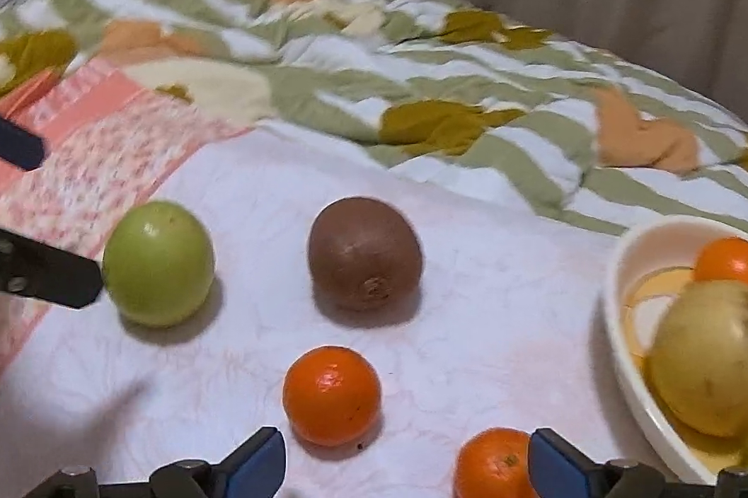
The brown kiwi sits 22.5cm from the camera.
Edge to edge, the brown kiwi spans 4.9cm.
